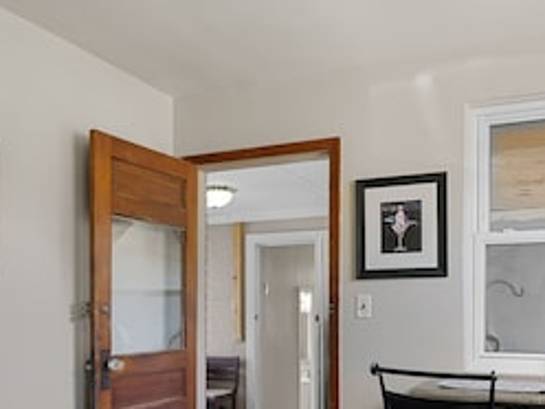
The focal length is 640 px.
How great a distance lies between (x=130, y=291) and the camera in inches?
121

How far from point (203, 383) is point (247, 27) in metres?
1.87

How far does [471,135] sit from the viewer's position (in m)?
3.05

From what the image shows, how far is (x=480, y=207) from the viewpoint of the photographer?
3.03m

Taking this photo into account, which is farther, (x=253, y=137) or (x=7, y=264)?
(x=253, y=137)

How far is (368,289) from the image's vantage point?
308 cm

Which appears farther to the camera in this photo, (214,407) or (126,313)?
(214,407)

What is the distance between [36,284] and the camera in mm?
2592

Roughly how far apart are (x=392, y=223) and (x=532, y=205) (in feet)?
2.06

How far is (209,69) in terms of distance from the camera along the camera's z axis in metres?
3.25

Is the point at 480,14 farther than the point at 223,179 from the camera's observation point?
No

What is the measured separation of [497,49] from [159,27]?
1.49 metres

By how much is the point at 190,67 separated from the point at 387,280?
1401 mm

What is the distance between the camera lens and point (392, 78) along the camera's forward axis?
3185mm

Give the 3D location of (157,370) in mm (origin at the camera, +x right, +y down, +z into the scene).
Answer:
(-563, 812, 3027)

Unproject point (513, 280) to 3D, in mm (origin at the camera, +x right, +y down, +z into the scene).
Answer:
(1094, 358, 2937)

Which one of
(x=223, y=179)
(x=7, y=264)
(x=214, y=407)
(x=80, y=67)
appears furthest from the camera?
(x=214, y=407)

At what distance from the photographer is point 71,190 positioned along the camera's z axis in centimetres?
284

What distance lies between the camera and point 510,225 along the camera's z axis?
2989mm

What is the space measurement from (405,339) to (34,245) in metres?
1.71

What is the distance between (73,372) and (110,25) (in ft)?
4.84

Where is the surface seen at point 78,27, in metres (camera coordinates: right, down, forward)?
(-0.81, -0.72, 2.77)

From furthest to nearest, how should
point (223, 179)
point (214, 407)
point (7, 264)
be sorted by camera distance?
point (214, 407) → point (223, 179) → point (7, 264)
